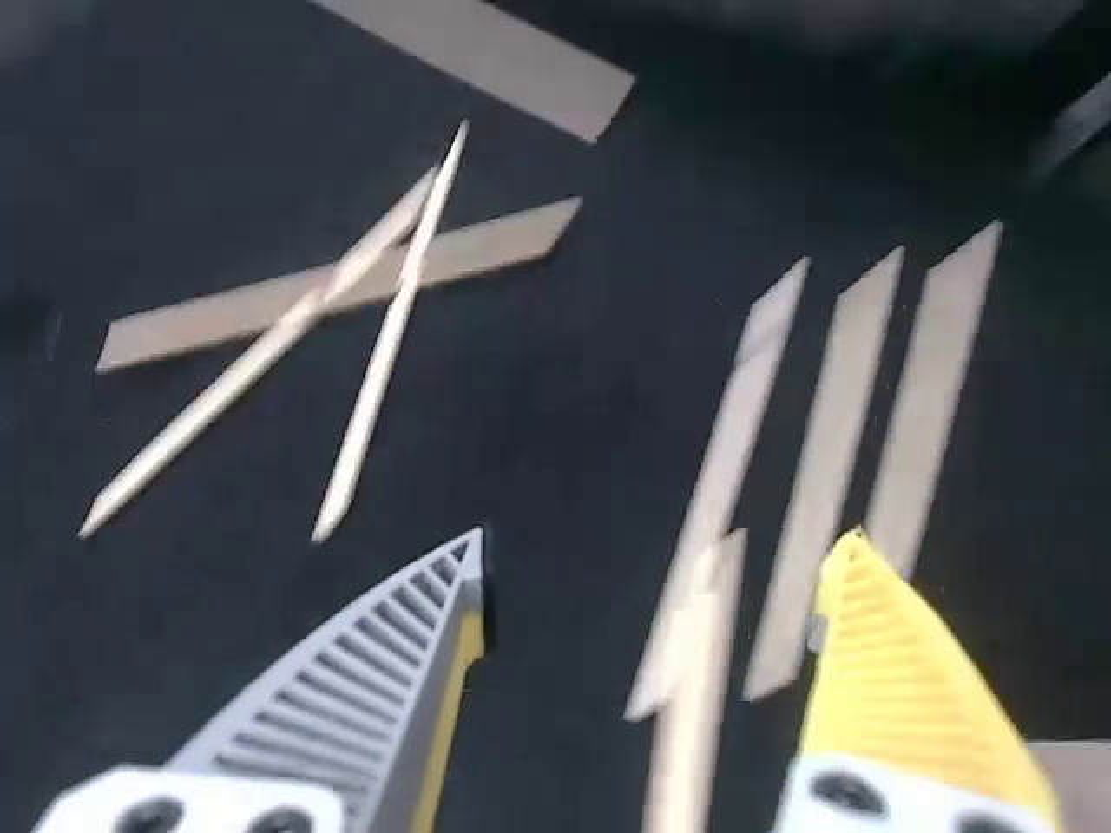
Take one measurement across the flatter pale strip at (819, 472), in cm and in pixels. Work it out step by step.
Real size ≈ 2.0 cm
Opposite edges: (797, 467), (850, 480)
Size in pixels = √((850 − 797)² + (480 − 467)²) = 55 px
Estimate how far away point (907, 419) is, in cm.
31.2
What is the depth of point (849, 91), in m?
0.38
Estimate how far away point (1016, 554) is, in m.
0.29
